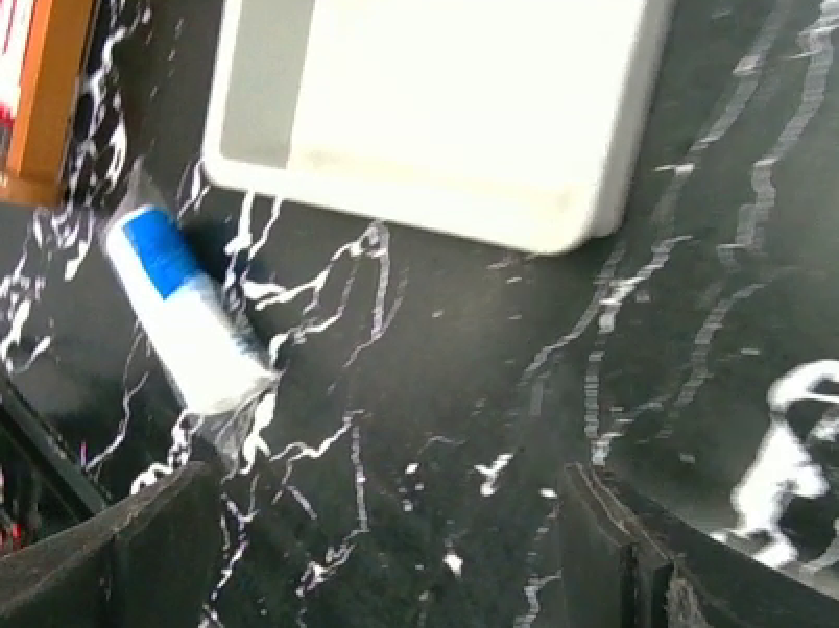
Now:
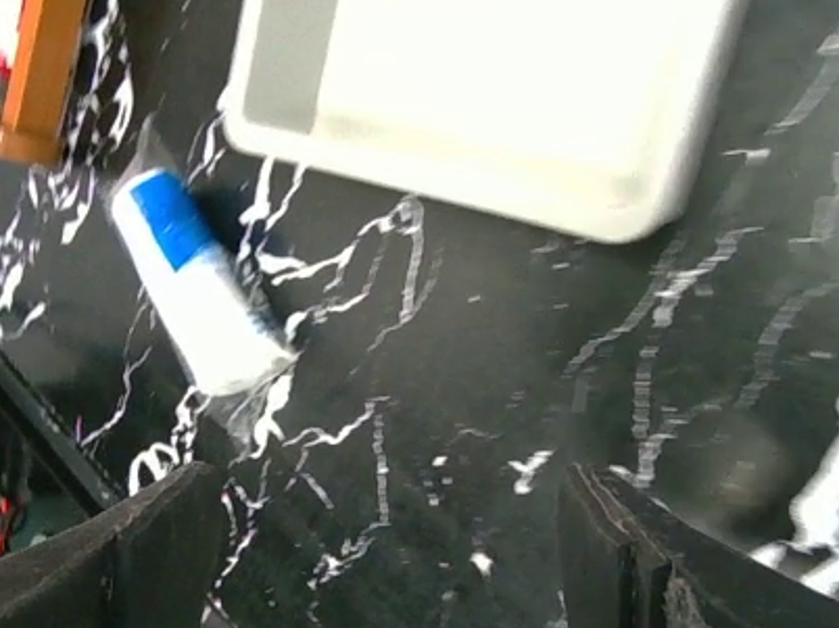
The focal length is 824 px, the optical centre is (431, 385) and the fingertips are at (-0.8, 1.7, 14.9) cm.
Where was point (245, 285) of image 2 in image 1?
[230, 311]
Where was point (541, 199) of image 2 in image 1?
[493, 218]
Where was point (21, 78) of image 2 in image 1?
[24, 127]
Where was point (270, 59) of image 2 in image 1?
[244, 100]
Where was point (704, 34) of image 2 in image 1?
[618, 59]
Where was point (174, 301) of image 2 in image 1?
[163, 327]
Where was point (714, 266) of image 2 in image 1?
[651, 273]
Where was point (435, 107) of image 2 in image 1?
[397, 139]
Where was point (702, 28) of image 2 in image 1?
[616, 56]
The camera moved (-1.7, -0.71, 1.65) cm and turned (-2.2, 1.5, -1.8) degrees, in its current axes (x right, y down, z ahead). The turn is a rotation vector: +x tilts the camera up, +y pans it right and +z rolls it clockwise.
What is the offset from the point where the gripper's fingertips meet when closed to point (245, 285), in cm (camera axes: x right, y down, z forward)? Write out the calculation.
Same point in image 1: (230, 311)
Lens distortion: small
With the camera's turn undone = (230, 311) rotated by (2.2, -1.5, 1.8) degrees = (209, 272)
Parallax in x = 209 - 245 = -36 px
Pixels from centre = 209 - 431 = -222 px
Depth = (focal length * move right - pixels from centre * move ahead) / parallax = (824 * (-1.7) - (-222) * 1.65) / (-36) = (-1400.8 - (-366.3)) / (-36) = -1034.5 / (-36) = 28.7 cm
Right of the camera = (x - centre x) * depth / focal length = (245 - 431) * 28.7 / 824 = -6.5 cm
Down from the camera = (y - centre y) * depth / focal length = (285 - 385) * 28.7 / 824 = -3.5 cm
Offset = (right, down, depth) - fingertips = (-6.5, -3.5, 28.7) - (-0.8, 1.7, 14.9) = (-5.7, -5.2, 13.8) cm
Would closing now pinch that exact spot? no
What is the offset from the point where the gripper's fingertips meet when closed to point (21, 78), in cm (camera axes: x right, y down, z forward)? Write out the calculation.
Same point in image 1: (24, 127)
Lens distortion: small
With the camera's turn undone = (24, 127) rotated by (2.2, -1.5, 1.8) degrees = (0, 75)
Parallax in x = 0 - 21 = -21 px
Pixels from centre = 0 - 431 = -431 px
Depth = (focal length * move right - pixels from centre * move ahead) / parallax = (824 * (-1.7) - (-431) * 1.65) / (-21) = (-1400.8 - (-711.15)) / (-21) = -689.65 / (-21) = 32.8 cm
Right of the camera ~ -16.5 cm
Down from the camera ~ -12.4 cm
Offset = (right, down, depth) - fingertips = (-16.5, -12.4, 32.8) - (-0.8, 1.7, 14.9) = (-15.7, -14.1, 17.9) cm
Would closing now pinch that exact spot? no
